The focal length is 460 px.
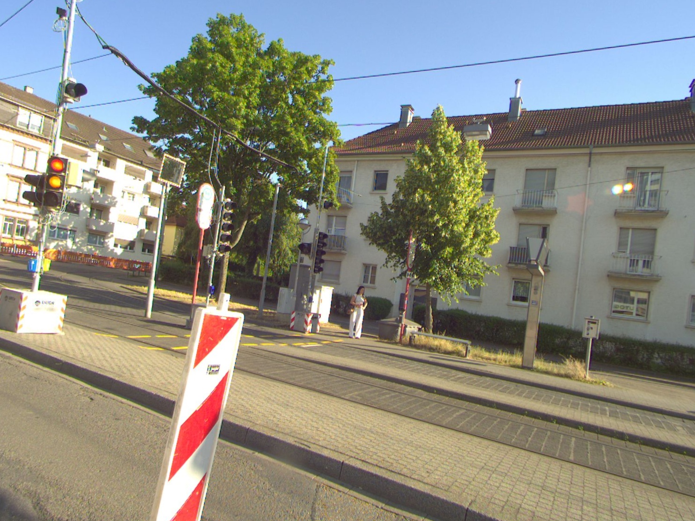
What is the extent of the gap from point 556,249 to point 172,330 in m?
20.3

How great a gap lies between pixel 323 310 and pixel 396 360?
6.71 metres

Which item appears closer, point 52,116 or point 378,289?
point 52,116

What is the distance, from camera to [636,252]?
75.7 ft

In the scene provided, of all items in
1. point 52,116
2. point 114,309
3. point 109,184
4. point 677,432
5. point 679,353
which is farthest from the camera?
point 109,184

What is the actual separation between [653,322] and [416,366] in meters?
16.5

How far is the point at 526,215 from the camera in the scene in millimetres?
25421

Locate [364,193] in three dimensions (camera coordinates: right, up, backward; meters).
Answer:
(1.07, 4.16, -29.99)

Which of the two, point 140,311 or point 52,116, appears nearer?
point 52,116

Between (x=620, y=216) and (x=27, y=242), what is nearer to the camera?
(x=620, y=216)

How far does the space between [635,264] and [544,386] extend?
15755mm

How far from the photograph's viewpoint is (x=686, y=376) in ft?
60.2

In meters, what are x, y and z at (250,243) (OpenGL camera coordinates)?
(-8.52, 1.40, -40.10)

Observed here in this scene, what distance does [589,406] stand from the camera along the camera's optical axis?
958 centimetres

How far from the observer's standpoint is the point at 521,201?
25512 mm

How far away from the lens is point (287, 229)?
43.5 metres

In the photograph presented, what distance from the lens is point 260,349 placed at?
994 cm

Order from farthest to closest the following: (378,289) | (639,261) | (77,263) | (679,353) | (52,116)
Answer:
(77,263), (378,289), (639,261), (679,353), (52,116)

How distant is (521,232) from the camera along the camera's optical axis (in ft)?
83.9

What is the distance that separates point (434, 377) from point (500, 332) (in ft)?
40.8

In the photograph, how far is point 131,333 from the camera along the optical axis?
9.70 m

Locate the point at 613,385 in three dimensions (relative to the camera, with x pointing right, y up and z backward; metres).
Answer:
(7.03, -3.21, -12.53)

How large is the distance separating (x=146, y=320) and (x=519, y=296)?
1985 cm
